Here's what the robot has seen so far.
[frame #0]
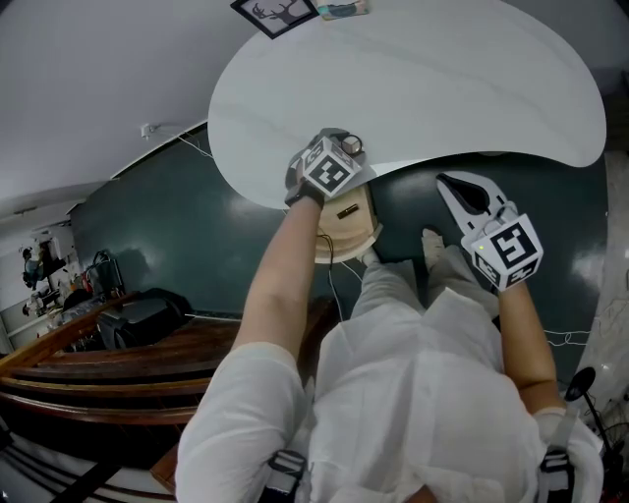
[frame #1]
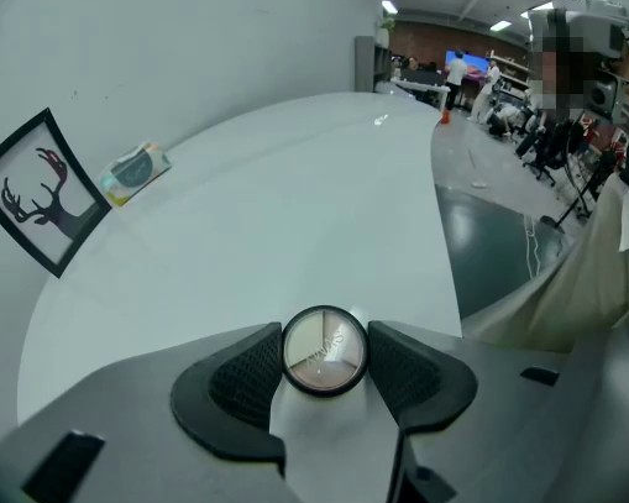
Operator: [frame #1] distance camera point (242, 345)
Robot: Around 7.0 centimetres.
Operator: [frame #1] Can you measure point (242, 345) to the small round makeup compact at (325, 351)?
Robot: Around 4.6 centimetres.
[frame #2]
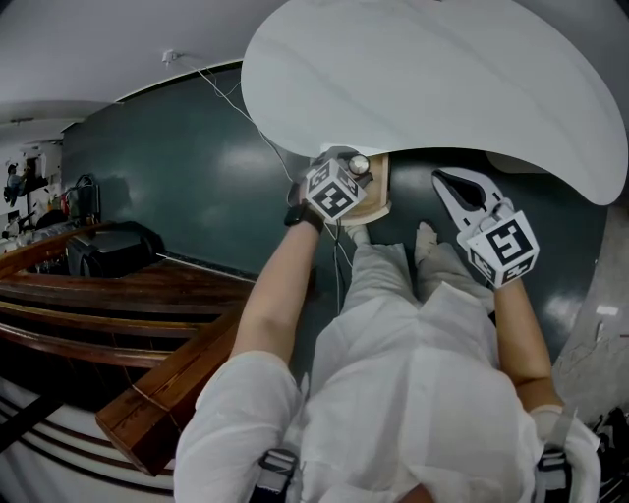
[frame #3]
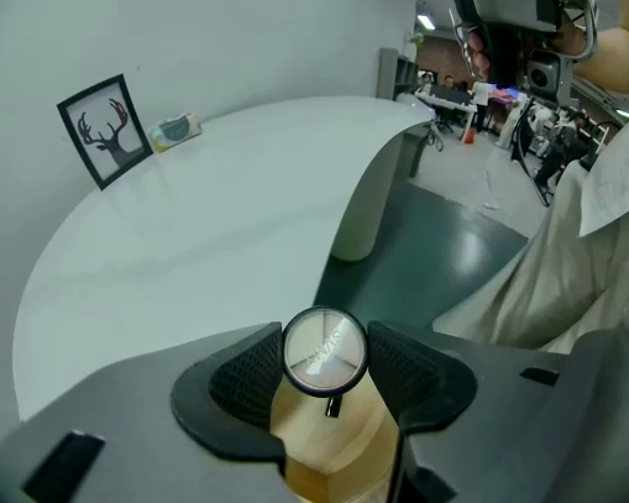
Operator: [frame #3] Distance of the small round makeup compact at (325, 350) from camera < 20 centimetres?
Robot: Yep.
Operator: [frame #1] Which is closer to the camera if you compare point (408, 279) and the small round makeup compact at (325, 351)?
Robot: The small round makeup compact at (325, 351).
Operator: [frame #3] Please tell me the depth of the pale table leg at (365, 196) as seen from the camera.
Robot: Around 70.9 centimetres.
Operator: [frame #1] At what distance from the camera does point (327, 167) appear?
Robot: Around 22.6 centimetres.
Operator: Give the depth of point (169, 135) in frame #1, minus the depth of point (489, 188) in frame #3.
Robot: -128.4 centimetres.
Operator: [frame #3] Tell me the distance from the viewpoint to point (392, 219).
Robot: Around 121.7 centimetres.
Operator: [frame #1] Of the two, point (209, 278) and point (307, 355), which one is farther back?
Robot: Point (209, 278).
